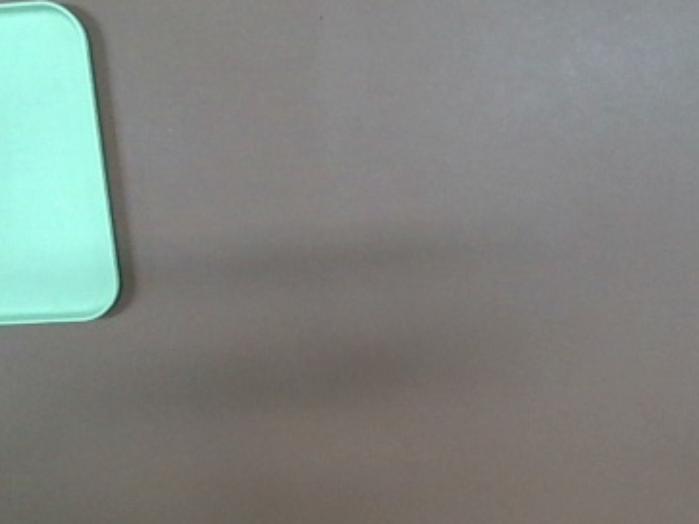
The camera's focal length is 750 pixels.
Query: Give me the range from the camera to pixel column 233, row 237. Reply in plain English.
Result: Somewhere near 0.651 meters.
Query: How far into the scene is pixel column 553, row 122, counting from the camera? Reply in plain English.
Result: 0.585 meters or so.
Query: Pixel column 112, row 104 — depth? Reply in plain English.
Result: Estimated at 0.650 meters.
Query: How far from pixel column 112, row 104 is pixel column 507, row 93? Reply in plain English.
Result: 0.328 meters or so.
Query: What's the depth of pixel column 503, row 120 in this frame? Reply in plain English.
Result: I'd say 0.592 meters.
